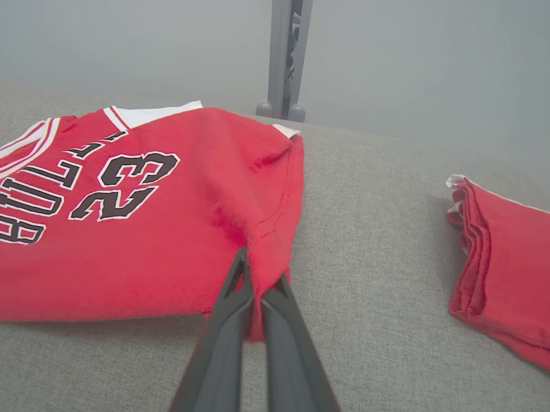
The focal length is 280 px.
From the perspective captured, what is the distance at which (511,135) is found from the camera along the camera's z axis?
63.7 cm

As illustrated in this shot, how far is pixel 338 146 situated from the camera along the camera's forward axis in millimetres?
371

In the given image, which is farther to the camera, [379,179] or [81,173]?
[379,179]

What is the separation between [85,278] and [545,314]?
0.997 feet

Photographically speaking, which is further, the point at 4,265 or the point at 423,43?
the point at 423,43

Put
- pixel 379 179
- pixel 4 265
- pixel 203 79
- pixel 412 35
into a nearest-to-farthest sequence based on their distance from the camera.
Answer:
pixel 4 265 → pixel 379 179 → pixel 412 35 → pixel 203 79

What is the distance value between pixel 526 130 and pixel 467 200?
54.1 centimetres

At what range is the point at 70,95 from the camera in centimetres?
41.6

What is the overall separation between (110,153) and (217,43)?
1.461 ft

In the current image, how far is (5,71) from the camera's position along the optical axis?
0.709 metres

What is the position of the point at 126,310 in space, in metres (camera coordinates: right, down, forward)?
(-0.086, 0.060, 0.152)

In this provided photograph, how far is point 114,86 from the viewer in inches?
27.52

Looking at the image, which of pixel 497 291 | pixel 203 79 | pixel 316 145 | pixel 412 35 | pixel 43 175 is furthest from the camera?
pixel 203 79

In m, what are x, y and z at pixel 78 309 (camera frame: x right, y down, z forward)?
(-0.116, 0.061, 0.153)

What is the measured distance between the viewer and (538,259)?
219 millimetres

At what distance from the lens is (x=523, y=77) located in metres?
0.558

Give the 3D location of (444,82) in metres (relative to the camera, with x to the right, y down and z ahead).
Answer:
(0.328, -0.241, 0.591)

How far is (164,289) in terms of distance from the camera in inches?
6.06

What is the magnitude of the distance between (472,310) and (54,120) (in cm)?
46.3

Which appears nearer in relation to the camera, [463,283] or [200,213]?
[200,213]

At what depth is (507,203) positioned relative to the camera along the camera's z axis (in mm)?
263

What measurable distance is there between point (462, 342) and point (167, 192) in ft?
0.804

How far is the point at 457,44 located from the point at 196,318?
0.636 meters
